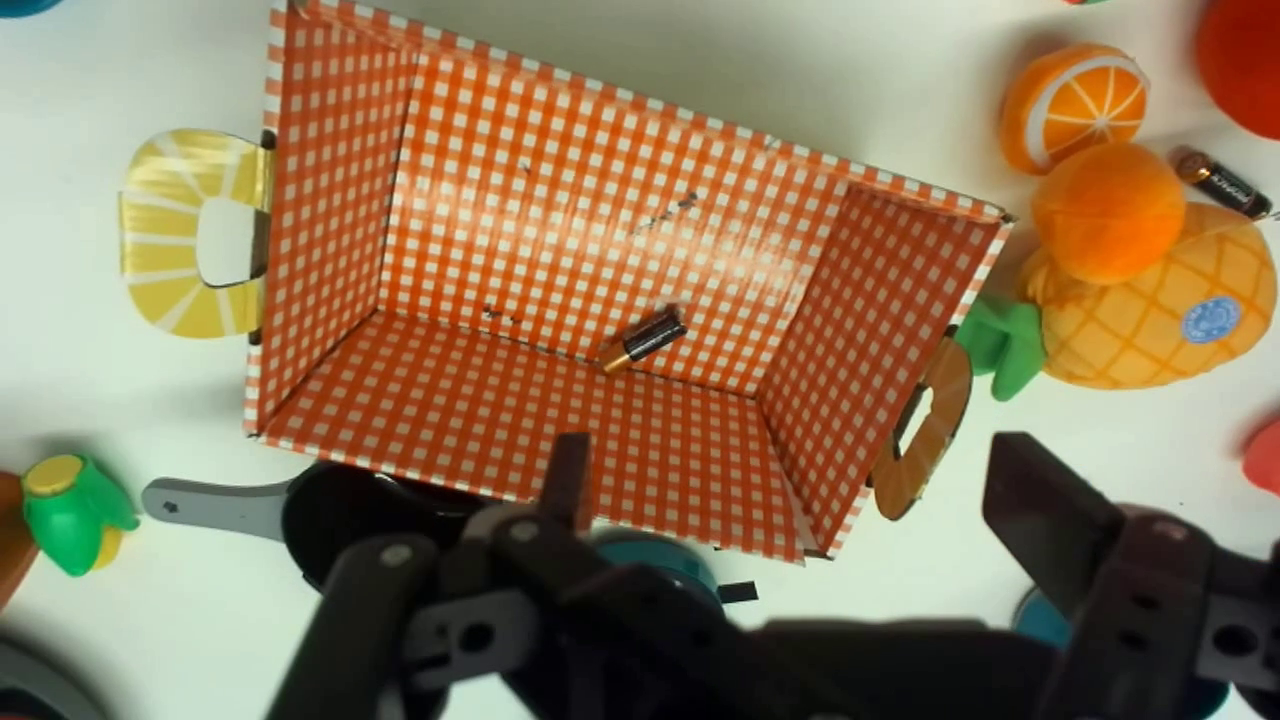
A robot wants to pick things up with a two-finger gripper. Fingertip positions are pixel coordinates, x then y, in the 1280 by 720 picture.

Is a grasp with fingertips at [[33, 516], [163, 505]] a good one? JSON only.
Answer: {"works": false, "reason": "blocked"}

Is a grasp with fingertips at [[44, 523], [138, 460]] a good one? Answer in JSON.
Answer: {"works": false, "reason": "blocked"}

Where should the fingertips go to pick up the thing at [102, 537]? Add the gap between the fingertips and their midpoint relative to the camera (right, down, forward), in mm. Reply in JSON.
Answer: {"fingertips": [[10, 461], [163, 533]], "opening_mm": 88, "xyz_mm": [-325, 80, 431]}

